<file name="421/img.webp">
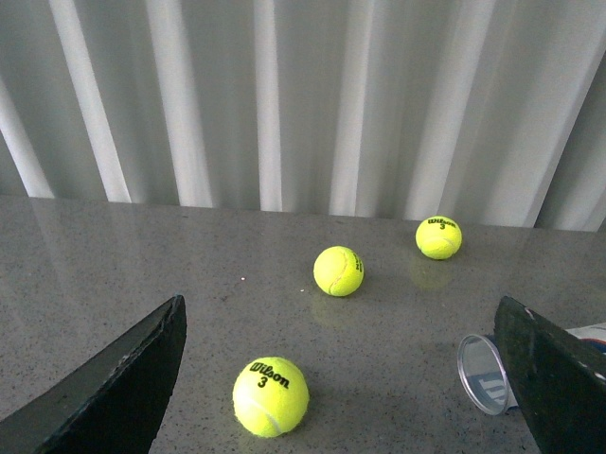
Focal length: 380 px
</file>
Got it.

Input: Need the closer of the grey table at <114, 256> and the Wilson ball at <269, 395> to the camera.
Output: The Wilson ball.
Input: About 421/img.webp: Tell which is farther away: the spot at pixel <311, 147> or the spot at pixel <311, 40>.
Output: The spot at pixel <311, 147>.
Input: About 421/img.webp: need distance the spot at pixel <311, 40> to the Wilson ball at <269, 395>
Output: 49.8 cm.
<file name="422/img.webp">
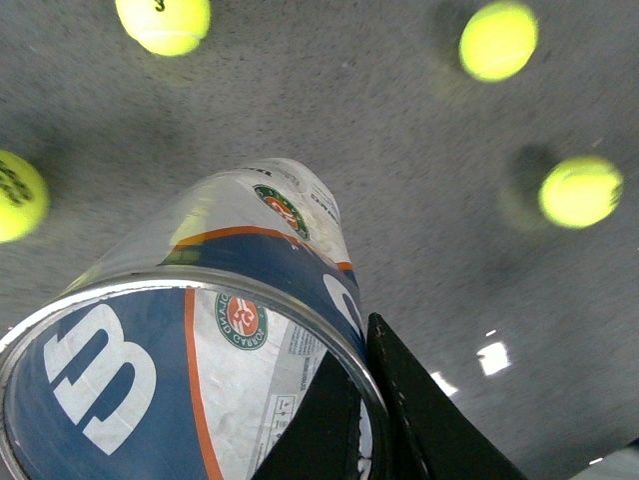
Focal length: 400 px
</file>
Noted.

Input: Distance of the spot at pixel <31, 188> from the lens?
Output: 28.7 cm.
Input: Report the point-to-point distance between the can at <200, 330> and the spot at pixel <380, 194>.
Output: 27.3 cm.
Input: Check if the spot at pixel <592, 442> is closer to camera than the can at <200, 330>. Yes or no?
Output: No.
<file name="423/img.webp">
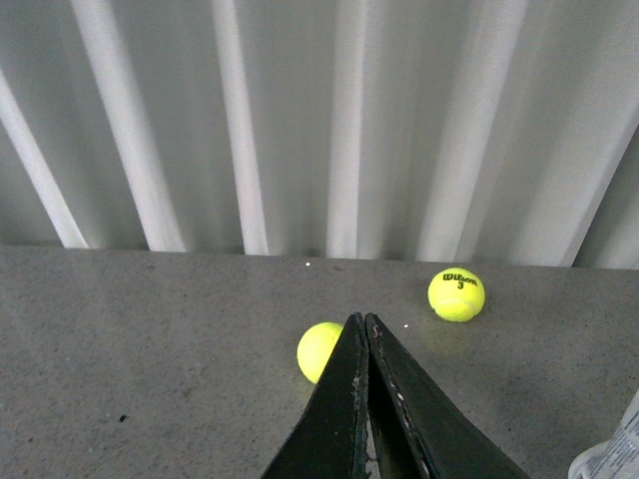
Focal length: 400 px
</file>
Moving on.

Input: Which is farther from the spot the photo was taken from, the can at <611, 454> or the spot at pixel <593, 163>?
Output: The spot at pixel <593, 163>.
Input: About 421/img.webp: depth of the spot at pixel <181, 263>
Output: 56.5 cm.
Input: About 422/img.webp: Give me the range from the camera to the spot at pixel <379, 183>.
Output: 38.0 cm.
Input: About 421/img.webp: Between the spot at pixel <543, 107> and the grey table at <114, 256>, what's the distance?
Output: 71.2 cm.
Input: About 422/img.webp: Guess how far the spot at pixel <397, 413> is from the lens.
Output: 6.8 cm.
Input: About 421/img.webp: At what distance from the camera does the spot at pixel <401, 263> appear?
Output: 59.4 cm.
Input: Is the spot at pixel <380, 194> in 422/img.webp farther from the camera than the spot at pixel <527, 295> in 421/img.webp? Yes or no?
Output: No.
